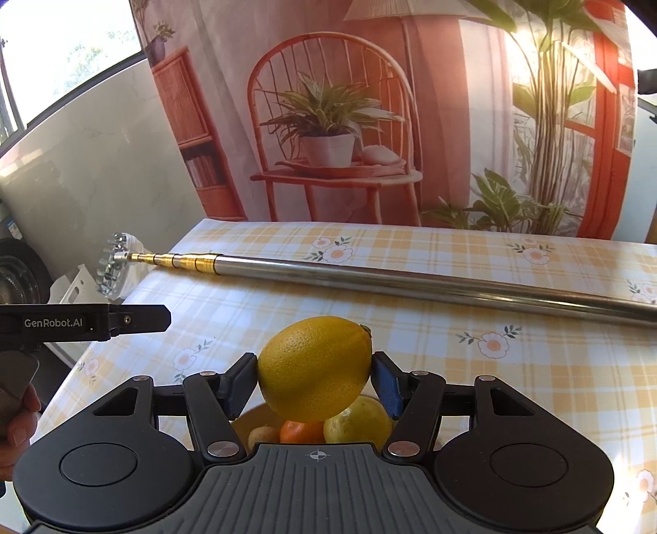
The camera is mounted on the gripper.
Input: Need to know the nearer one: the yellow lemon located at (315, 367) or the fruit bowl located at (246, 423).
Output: yellow lemon
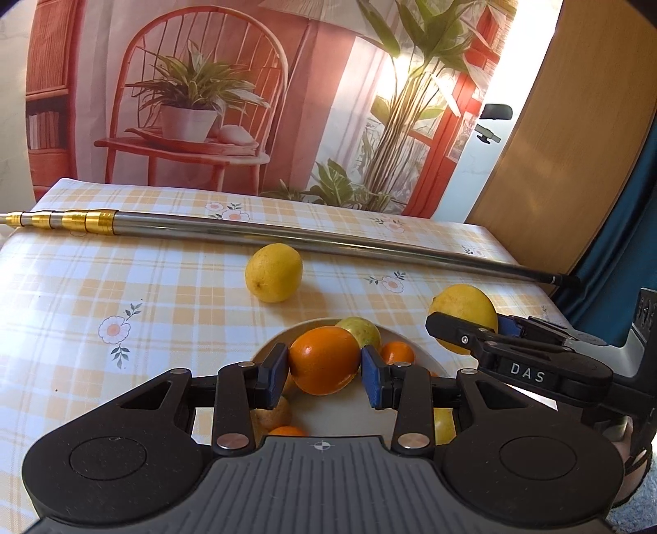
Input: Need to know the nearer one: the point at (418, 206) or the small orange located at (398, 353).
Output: small orange located at (398, 353)
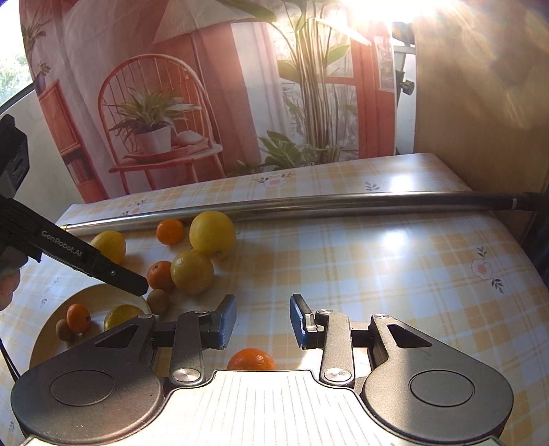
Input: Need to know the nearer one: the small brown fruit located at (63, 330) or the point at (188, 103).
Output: small brown fruit located at (63, 330)
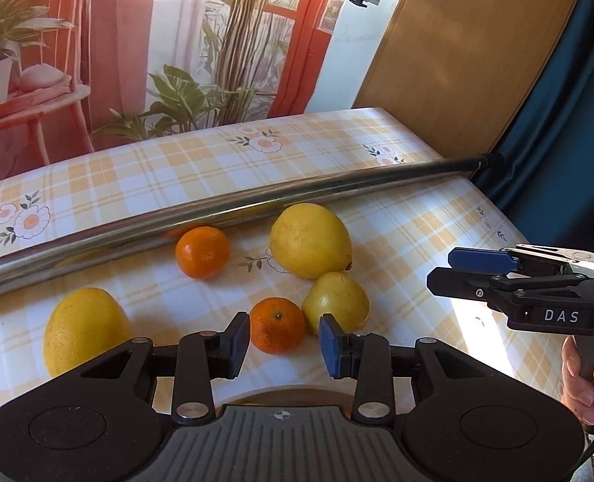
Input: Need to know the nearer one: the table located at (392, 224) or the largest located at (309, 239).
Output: largest
